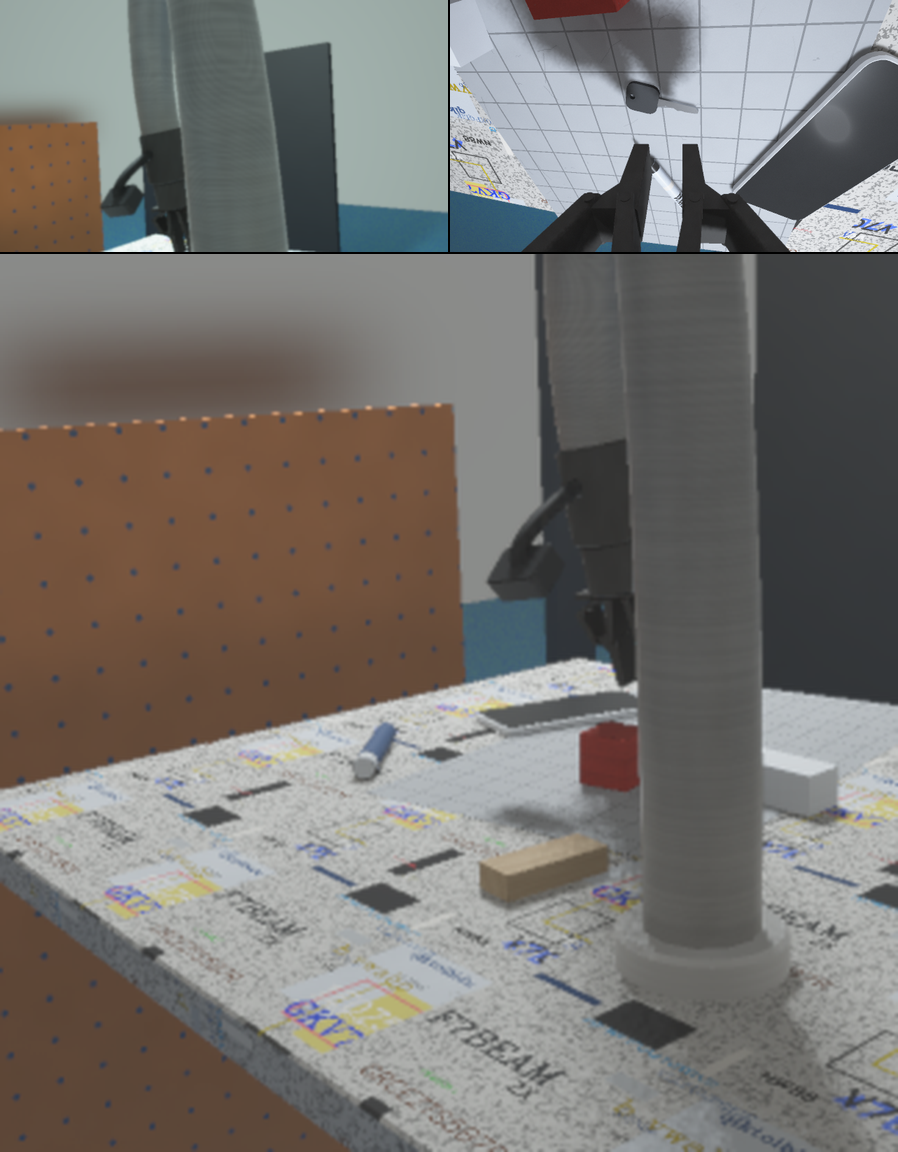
what is distance of the key at <651, 99> to the camera The depth is 177 mm.
What is the depth separation between the surface at <594, 22> and the pen at <666, 183>, the farther of the two? By about 76 mm.
Work out how far the phone at <831, 142> is from the camera's viewpoint. Depth: 171 mm.
